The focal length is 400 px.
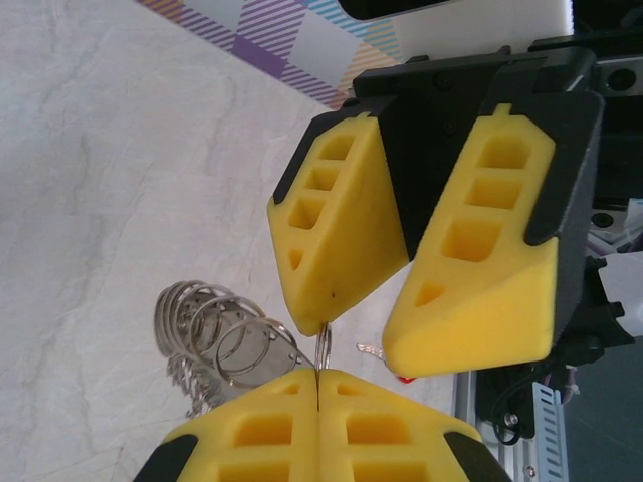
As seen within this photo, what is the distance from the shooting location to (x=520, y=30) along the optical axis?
12.0 centimetres

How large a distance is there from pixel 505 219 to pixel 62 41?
0.545 m

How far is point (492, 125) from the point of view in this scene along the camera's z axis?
0.093 meters

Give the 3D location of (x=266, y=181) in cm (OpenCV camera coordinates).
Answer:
(-5.7, -7.1, 46.2)

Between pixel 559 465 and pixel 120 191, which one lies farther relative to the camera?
pixel 559 465

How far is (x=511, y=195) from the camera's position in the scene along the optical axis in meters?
0.084

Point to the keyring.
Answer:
[226,346]

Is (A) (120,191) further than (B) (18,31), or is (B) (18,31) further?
(B) (18,31)

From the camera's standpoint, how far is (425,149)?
0.450 feet

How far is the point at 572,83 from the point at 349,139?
5.7 centimetres

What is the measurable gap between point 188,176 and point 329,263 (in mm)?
357

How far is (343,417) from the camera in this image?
0.069 metres

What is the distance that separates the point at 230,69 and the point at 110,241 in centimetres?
30.4

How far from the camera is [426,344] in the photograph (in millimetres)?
80

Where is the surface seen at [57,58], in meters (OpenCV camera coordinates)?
(-0.288, -0.205, 0.435)

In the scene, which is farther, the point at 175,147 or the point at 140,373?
the point at 175,147

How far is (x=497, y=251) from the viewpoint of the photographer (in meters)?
0.077

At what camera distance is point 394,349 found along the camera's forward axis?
8.0cm
